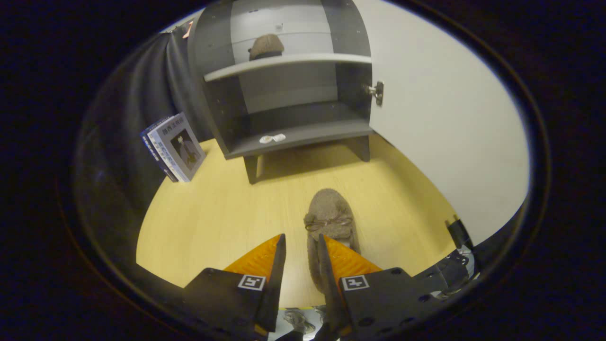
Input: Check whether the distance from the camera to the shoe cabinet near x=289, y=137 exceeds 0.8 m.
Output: no
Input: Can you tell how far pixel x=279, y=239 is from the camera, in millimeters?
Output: about 131 mm
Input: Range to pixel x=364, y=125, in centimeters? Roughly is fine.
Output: about 36 cm
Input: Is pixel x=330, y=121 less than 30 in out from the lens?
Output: yes
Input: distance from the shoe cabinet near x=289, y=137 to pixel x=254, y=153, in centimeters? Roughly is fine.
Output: about 9 cm
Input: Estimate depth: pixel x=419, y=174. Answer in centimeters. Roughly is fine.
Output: about 37 cm
